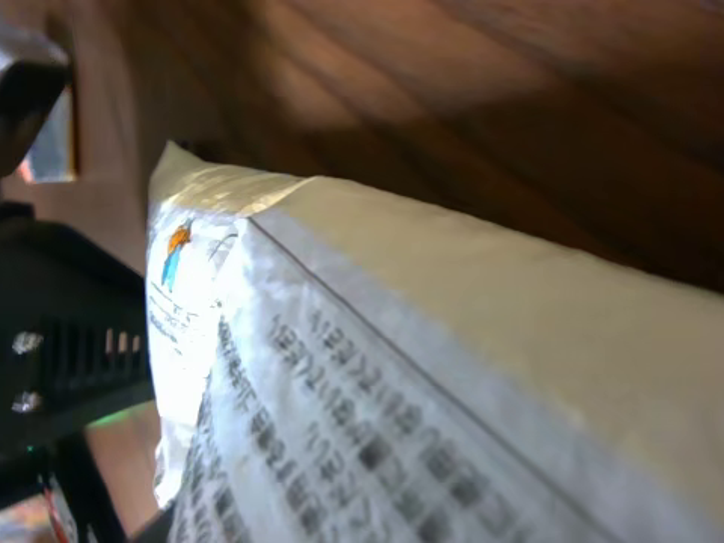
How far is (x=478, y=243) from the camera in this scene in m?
0.081

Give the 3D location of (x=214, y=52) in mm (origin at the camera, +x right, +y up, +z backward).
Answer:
(-47, 70, -155)

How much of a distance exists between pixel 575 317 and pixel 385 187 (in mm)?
61

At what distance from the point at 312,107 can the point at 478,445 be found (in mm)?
98

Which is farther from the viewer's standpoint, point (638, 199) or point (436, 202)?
point (436, 202)

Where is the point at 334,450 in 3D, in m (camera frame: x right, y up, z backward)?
(-0.004, -0.023, -0.063)

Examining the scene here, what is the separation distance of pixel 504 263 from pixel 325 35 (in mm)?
77

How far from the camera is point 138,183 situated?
22.4 centimetres

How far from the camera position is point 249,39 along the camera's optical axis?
14.0 centimetres

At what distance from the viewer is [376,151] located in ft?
0.374

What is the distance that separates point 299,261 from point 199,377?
5.3 centimetres

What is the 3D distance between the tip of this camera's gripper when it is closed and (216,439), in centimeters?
3.1

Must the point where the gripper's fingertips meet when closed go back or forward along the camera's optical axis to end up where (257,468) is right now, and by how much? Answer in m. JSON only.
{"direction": "back", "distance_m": 0.028}

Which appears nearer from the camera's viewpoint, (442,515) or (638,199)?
(442,515)

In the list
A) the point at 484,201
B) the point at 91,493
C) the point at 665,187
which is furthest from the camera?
the point at 91,493

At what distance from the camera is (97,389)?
0.532 ft

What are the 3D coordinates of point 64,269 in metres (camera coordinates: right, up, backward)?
(-0.098, 0.001, -0.159)

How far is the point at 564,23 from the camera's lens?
7.9 cm

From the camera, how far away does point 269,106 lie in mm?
140

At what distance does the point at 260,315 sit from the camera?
0.084m

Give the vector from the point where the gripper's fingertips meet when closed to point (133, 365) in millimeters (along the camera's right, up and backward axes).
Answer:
(-77, 2, -70)

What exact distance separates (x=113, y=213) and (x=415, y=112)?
0.688ft

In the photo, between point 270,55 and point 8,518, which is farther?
point 8,518

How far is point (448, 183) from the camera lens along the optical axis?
0.333ft

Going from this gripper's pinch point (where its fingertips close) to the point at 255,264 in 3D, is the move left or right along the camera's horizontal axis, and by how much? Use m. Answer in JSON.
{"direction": "left", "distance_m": 0.019}

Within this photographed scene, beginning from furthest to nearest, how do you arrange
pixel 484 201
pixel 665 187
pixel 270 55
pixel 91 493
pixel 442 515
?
pixel 91 493 > pixel 270 55 > pixel 484 201 > pixel 665 187 > pixel 442 515

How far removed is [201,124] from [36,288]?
0.246 ft
